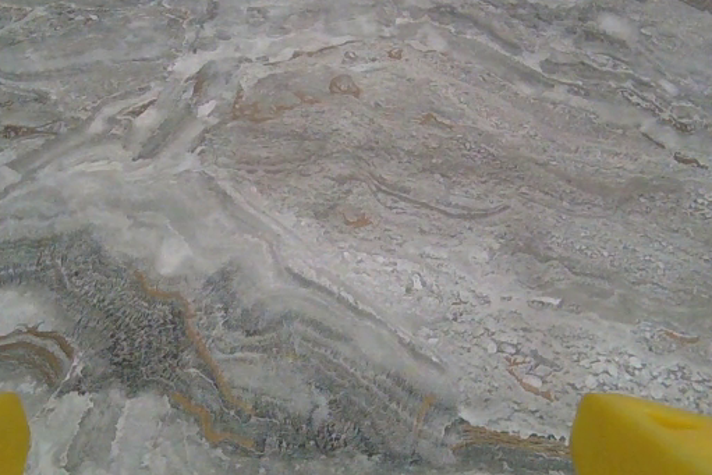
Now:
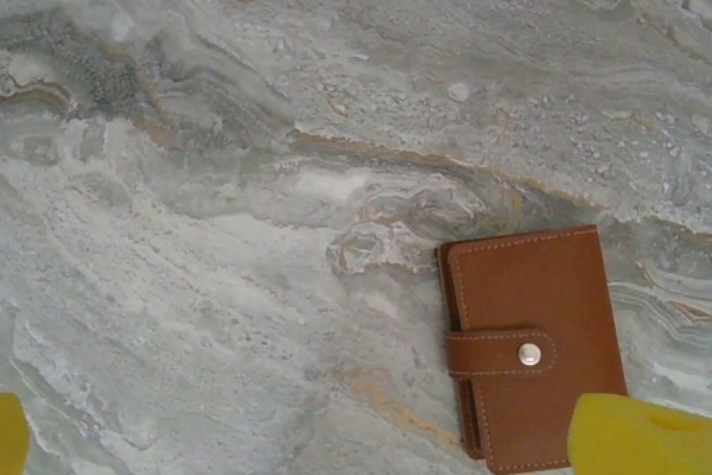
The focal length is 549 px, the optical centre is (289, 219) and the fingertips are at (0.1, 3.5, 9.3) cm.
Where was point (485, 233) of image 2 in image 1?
out of view
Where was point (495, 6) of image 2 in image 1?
out of view
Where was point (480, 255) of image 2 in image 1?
out of view
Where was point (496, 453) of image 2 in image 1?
out of view
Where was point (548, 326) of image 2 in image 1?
out of view
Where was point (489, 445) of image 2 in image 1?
out of view
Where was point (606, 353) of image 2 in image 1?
out of view
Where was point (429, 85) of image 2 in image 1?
[676, 345]
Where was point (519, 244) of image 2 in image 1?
out of view
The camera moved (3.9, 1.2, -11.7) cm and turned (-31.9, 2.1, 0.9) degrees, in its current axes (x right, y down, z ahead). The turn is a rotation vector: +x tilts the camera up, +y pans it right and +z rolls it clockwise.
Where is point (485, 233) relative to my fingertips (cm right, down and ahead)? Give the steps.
In image 1: out of view, so can't triangulate
Depth by eye ≈ 27.3 cm
Right of the camera = (x - centre x) · depth / focal length = (485 - 289) · 27.3 / 549 = 9.7 cm
Down from the camera = (y - centre y) · depth / focal length = (233 - 219) · 27.3 / 549 = 0.7 cm
From the fingertips = (right, down, depth) - fingertips = (9.7, 0.7, 27.3) - (0.1, 3.5, 9.3) = (9.6, -2.8, 18.0) cm
If I closed now, would that point be between the fingertips? no
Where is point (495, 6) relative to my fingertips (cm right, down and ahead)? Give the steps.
In image 1: out of view, so can't triangulate
Depth by eye ≈ 28.5 cm
Right of the camera ≈ 10.8 cm
Down from the camera ≈ -11.2 cm
From the fingertips = (right, down, depth) - fingertips = (10.8, -11.2, 28.5) - (0.1, 3.5, 9.3) = (10.7, -14.7, 19.2) cm
If I closed now, would that point be between the fingertips? no
